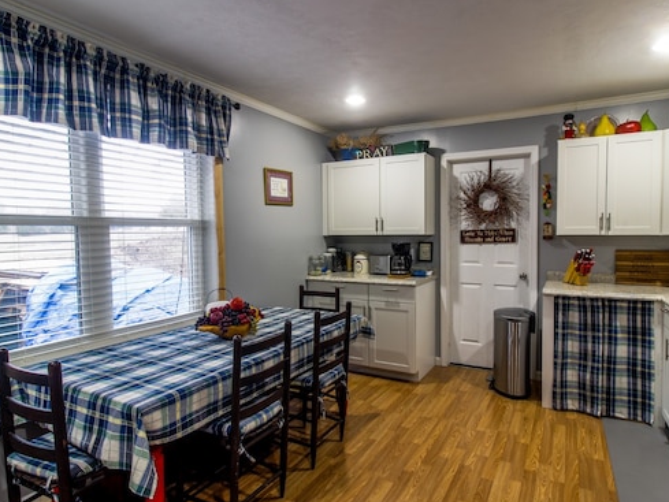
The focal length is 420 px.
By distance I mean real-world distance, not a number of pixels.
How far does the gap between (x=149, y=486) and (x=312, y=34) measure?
2257mm

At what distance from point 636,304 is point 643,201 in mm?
831

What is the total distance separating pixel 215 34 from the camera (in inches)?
92.6

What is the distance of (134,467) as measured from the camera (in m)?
1.54

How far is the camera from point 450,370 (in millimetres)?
4083

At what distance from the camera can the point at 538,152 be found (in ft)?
12.0

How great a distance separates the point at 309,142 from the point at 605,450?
3.50 m

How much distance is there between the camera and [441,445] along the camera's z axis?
2.68 m

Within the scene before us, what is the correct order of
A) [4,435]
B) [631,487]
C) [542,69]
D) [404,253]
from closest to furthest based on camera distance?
[4,435]
[631,487]
[542,69]
[404,253]

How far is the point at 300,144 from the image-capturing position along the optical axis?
411 centimetres

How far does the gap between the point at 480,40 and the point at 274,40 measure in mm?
1175

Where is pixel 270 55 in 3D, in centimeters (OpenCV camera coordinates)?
(-39, -120, 261)

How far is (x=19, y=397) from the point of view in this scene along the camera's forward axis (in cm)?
195

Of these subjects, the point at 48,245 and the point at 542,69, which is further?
the point at 542,69

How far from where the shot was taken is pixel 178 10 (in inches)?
82.7

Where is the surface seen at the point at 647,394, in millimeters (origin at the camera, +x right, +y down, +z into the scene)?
(2214, 1014, 2832)

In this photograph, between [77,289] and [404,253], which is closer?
[77,289]

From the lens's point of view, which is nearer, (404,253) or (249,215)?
(249,215)

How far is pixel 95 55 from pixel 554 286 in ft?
11.4

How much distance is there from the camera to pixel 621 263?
132 inches

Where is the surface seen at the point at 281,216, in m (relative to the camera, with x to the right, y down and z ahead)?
(-0.48, -0.31, 3.85)

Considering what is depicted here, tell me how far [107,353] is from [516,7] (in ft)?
8.78

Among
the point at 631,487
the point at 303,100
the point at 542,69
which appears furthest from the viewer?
the point at 303,100
